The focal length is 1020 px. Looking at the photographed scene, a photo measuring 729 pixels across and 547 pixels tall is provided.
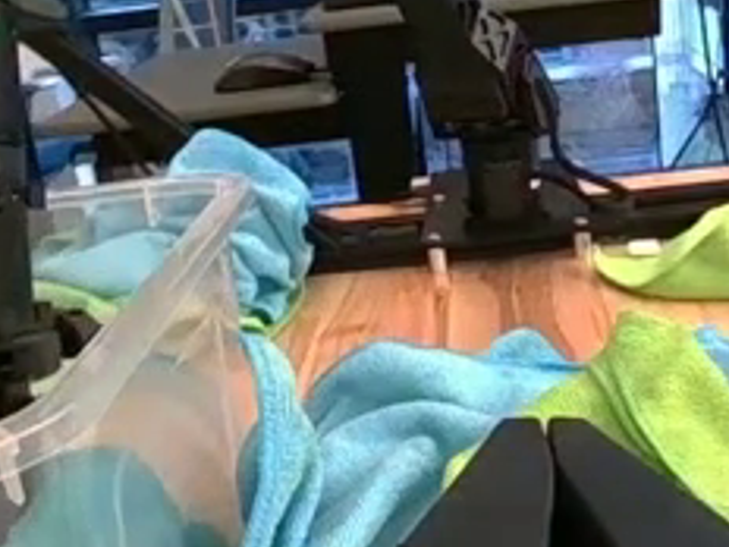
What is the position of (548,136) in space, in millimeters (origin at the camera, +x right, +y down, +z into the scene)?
(145, -106, 783)

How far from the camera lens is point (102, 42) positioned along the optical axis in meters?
3.829

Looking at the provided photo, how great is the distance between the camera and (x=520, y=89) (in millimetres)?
718

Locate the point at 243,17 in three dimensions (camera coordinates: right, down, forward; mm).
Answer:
(-419, -911, 3681)

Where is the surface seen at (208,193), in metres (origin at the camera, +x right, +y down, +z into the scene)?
(-0.063, -0.033, 0.428)

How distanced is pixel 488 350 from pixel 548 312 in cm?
9.9

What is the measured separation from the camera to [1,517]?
0.770 ft

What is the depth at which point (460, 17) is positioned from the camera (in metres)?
0.651

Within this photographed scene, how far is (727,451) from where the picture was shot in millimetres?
387

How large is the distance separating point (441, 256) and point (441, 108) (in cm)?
10.6

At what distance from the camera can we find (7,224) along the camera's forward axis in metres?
0.340

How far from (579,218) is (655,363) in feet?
1.072

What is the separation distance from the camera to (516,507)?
80mm

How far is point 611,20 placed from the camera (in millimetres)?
1136

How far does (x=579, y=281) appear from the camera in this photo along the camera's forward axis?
68.2cm
